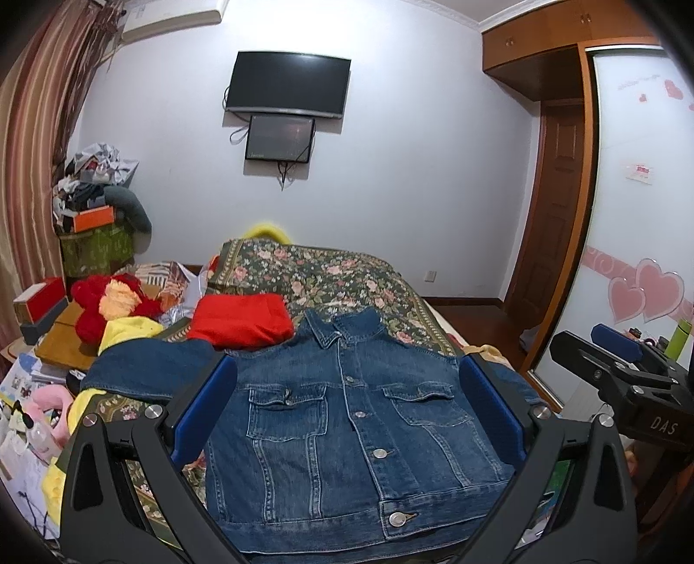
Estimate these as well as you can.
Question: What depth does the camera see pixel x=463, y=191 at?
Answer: It's about 181.2 cm away.

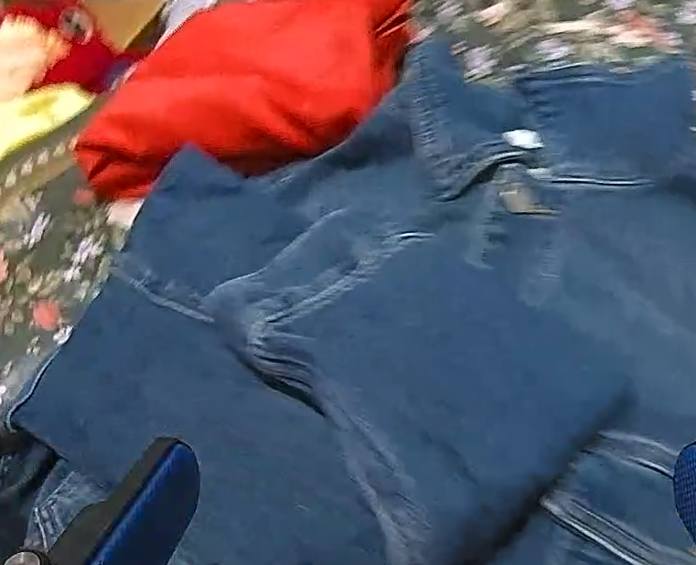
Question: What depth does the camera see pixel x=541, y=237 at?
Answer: It's about 27.6 cm away.

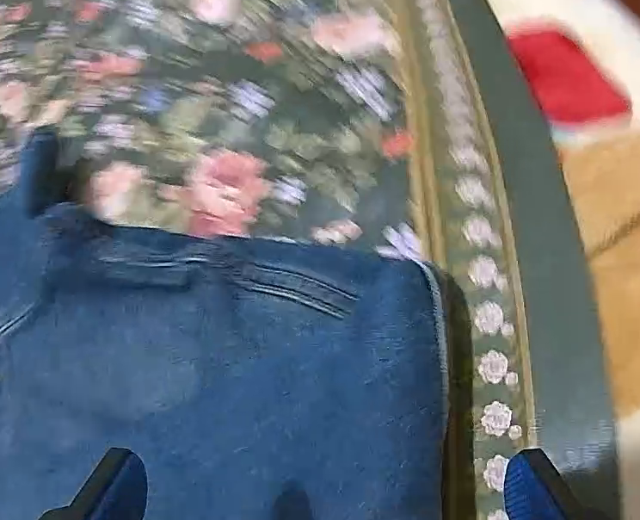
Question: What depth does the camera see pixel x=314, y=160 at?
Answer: It's about 25.4 cm away.

